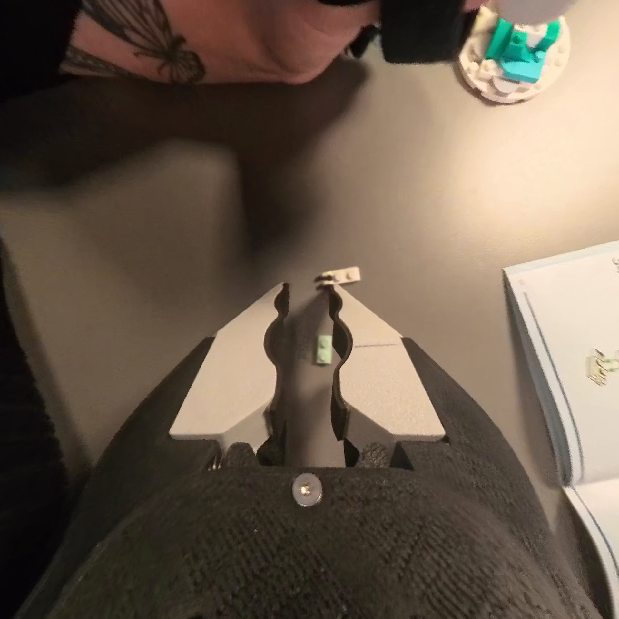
**How far away from the viewer does pixel (492, 128) sit?
(a) 0.16 metres
(b) 0.08 metres**
a

**Estimate the distance from the camera to pixel (145, 29).
(a) 0.24 metres
(b) 0.12 metres
(c) 0.46 metres**
b

**Report the depth value at pixel (52, 155).
(a) 0.06 metres
(b) 0.17 metres
(c) 0.10 metres
(d) 0.27 metres**
b

**Where along the depth axis is pixel (317, 141), counting from the camera?
(a) 0.10 metres
(b) 0.16 metres
(c) 0.25 metres**
b

**distance from camera to pixel (568, 182)?
(a) 0.06 metres
(b) 0.10 metres
(c) 0.24 metres
(d) 0.15 metres**
d

**checking depth order, pixel (394, 172) or pixel (436, 379) nearer the camera?
(a) pixel (436, 379)
(b) pixel (394, 172)**
a

**Give the 3D distance separating pixel (317, 141) and pixel (436, 379).
(a) 0.07 metres
(b) 0.15 metres
(c) 0.10 metres
(d) 0.22 metres**
b

